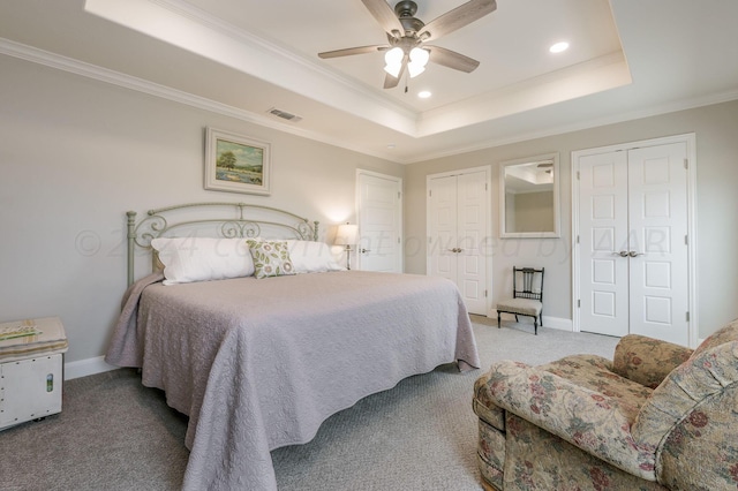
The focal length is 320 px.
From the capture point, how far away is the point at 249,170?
141 inches

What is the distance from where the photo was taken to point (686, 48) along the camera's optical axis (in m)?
2.40

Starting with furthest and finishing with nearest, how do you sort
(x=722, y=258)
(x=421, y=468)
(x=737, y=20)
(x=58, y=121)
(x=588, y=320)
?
(x=588, y=320)
(x=722, y=258)
(x=58, y=121)
(x=737, y=20)
(x=421, y=468)

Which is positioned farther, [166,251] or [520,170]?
[520,170]

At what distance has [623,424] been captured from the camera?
0.99m

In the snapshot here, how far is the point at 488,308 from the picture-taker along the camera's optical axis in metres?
4.66

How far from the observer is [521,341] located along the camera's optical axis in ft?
11.5

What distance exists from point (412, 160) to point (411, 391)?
4.14 m

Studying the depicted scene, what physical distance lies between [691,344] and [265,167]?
492cm

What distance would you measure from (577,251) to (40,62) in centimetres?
546

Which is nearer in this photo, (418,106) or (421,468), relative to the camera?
(421,468)

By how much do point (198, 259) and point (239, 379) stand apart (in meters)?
1.63

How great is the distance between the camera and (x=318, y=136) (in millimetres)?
4281

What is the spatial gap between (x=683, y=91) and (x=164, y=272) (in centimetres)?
500

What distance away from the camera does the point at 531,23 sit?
100 inches

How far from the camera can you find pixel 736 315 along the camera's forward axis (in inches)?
121

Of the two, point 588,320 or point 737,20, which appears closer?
point 737,20

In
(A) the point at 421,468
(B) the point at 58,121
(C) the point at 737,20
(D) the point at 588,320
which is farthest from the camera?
(D) the point at 588,320

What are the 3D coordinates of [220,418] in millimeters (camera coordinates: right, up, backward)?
(-610, -714, -1315)

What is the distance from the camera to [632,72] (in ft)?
9.00

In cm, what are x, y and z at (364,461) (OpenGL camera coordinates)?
(-2, -107, -158)

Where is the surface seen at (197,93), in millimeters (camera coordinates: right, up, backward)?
(-1665, 1474, -3107)

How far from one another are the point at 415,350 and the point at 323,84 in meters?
2.75
